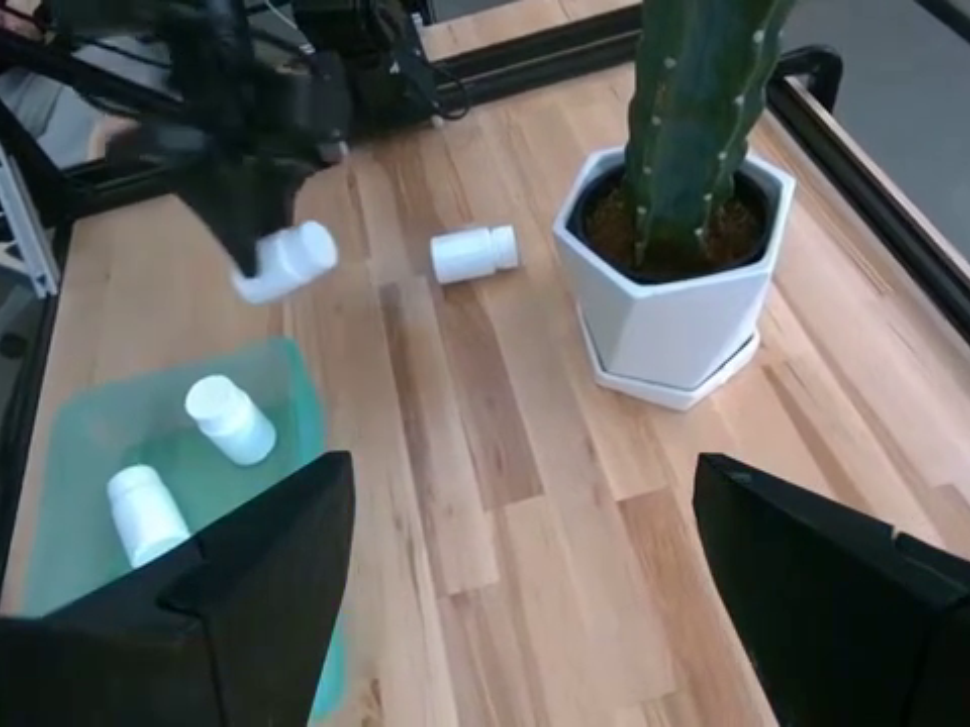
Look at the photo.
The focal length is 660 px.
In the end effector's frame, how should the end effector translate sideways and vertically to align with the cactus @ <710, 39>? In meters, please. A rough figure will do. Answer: You'd move 0.09 m right and 0.09 m up.
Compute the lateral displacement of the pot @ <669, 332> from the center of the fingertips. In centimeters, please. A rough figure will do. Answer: My estimate is 11 cm right.
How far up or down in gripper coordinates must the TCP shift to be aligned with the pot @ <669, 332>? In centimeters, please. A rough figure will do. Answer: Move the gripper 6 cm down.
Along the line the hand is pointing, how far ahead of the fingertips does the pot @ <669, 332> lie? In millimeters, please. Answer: 282 mm more.
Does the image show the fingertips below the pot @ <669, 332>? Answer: Yes.
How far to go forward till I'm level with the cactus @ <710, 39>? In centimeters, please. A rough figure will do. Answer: 22 cm.
